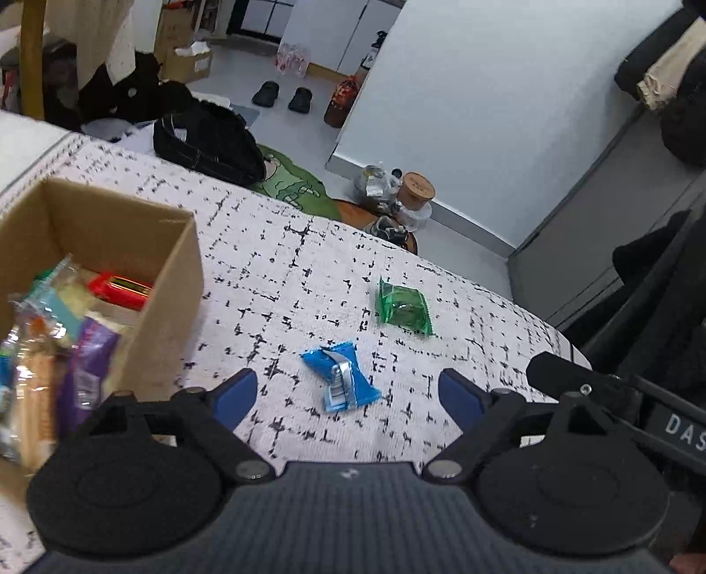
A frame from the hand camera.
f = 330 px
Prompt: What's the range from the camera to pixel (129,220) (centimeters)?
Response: approximately 19.6 centimeters

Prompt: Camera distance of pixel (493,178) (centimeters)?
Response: approximately 117.6 centimeters

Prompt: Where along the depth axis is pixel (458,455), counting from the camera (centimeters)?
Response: approximately 6.4 centimeters

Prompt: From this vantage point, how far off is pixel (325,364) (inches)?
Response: approximately 10.0 inches

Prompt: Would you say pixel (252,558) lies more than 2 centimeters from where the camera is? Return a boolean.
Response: true

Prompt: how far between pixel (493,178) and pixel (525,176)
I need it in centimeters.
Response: approximately 13.7 centimeters

